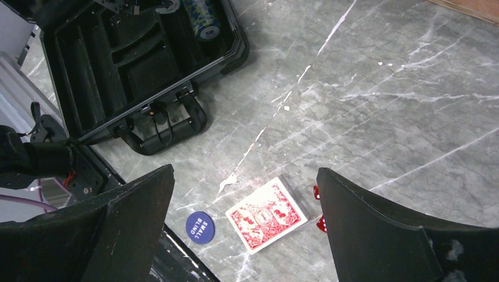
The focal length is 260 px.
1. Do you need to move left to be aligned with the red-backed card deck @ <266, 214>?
no
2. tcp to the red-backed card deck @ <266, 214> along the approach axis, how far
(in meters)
~0.055 meters
